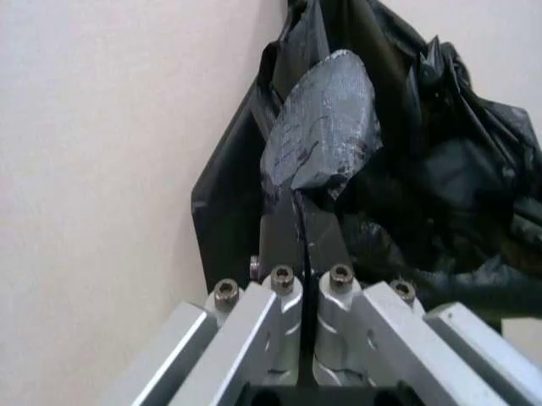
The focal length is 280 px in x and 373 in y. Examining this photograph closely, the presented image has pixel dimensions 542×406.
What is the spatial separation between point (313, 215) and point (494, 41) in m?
0.427

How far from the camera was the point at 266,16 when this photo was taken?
25.9 centimetres

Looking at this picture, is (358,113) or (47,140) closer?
(358,113)

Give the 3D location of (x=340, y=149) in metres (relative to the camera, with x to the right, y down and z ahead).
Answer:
(0.033, -0.020, 0.127)

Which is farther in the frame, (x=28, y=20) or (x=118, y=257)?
(x=118, y=257)

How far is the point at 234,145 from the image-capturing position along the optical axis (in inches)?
9.45

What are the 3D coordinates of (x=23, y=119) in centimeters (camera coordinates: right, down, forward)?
(-19.2, -5.1, 21.0)

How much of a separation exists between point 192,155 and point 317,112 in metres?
0.162

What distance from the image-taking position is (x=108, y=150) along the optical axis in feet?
0.777

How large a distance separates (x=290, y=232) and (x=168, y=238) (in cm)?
19.5

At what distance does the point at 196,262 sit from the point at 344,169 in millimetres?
208

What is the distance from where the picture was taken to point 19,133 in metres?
0.212

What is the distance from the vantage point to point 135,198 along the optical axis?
0.832ft

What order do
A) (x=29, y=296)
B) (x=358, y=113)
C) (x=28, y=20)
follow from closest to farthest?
1. (x=358, y=113)
2. (x=28, y=20)
3. (x=29, y=296)

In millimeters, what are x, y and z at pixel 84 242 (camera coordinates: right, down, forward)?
(-168, 25, 246)

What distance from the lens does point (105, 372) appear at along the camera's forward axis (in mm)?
280

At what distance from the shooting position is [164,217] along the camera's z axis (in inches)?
10.53

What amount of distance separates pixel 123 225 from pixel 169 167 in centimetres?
5.9

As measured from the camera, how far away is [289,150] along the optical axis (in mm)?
144

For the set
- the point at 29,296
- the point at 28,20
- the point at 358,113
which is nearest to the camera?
the point at 358,113

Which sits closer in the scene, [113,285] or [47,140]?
[47,140]

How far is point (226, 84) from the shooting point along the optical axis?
0.261 meters

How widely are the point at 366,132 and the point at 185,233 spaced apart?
0.665ft
